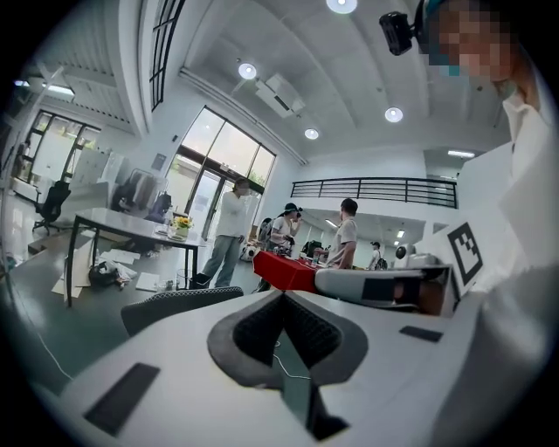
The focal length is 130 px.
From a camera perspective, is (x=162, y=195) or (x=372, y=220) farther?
(x=372, y=220)

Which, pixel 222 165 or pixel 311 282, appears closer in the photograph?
pixel 311 282

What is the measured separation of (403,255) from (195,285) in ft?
4.683

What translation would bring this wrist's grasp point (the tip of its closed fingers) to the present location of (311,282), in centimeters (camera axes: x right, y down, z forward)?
(32.1, 60.1, 125.3)

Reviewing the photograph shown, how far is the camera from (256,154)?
5117 millimetres

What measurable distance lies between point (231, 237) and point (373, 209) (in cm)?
415.5

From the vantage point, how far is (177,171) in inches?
132.42

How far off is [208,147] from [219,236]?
3973 mm

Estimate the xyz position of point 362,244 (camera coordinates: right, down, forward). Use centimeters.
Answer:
(385.2, 99.2, 570.0)

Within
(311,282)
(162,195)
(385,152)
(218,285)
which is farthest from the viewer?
(385,152)

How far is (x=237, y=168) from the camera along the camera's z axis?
4677 millimetres

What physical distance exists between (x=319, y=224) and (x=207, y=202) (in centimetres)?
529.3

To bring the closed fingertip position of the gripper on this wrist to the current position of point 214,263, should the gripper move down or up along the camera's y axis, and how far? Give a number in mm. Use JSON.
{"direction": "down", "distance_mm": 451}

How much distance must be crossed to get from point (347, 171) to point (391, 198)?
1963 mm

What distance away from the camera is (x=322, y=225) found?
679.6 centimetres

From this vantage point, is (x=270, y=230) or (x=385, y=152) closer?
(x=270, y=230)

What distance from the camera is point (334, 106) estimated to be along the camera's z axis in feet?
12.018

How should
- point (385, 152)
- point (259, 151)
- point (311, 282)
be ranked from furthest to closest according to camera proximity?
point (259, 151), point (385, 152), point (311, 282)

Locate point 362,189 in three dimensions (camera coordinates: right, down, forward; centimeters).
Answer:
(278.4, -116.1, 407.5)

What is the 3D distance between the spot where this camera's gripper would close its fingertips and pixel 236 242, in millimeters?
1688

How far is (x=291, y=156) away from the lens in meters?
6.068

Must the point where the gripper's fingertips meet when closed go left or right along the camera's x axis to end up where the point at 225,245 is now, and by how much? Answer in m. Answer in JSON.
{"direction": "left", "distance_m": 0.711}

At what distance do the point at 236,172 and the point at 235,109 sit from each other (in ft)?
7.663

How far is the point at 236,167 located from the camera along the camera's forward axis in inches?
182.79

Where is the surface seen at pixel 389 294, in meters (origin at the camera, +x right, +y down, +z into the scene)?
(0.090, 0.060, 0.084)

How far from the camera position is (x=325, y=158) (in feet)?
17.963

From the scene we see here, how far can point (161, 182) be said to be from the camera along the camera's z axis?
2.717 m
